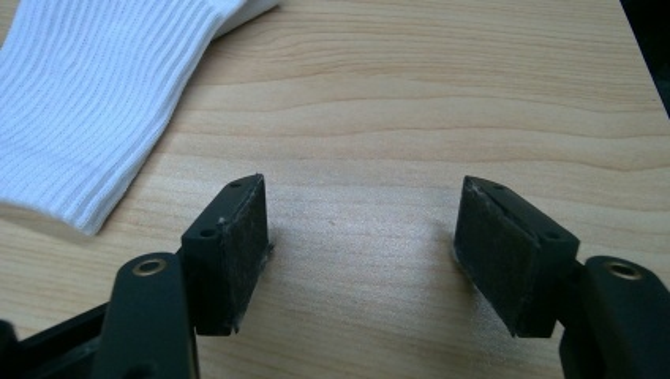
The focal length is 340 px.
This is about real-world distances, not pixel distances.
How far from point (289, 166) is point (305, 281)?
40 mm

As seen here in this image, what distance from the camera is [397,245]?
0.343 ft

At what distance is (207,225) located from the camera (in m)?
0.07

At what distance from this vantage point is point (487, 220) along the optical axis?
0.251 ft

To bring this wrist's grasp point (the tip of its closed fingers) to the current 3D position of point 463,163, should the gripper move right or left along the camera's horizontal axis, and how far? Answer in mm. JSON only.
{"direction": "right", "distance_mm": 36}

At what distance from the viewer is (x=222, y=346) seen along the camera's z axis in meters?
0.09

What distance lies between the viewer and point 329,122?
0.422ft

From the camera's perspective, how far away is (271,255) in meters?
0.10

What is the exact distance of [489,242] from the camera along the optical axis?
7.6cm

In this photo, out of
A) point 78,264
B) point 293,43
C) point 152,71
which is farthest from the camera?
point 293,43

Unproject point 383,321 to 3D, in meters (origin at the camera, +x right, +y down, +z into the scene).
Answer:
(0.013, 0.036, 0.094)

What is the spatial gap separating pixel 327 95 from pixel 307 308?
0.08m

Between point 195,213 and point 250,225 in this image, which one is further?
point 195,213

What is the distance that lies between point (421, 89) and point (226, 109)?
0.08m

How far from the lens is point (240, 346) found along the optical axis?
9.1 cm

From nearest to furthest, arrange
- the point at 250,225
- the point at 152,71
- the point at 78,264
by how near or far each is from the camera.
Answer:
1. the point at 250,225
2. the point at 78,264
3. the point at 152,71

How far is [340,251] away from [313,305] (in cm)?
1.7

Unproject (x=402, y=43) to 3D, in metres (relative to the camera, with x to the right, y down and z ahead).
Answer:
(0.030, -0.064, 0.151)

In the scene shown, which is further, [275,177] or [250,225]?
[275,177]

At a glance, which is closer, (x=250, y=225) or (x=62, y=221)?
(x=250, y=225)

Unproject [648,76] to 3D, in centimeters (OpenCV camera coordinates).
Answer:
(13.0, -4.7, 14.1)

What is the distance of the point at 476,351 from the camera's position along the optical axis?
0.09 m

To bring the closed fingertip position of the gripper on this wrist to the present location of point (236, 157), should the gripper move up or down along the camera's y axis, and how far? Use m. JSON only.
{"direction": "up", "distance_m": 0.018}

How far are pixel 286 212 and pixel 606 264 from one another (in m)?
0.08

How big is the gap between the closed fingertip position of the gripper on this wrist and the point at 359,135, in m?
0.03

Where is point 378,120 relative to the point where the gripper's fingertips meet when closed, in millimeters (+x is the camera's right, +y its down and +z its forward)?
(8, -32, 16)

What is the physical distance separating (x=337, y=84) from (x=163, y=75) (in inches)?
2.56
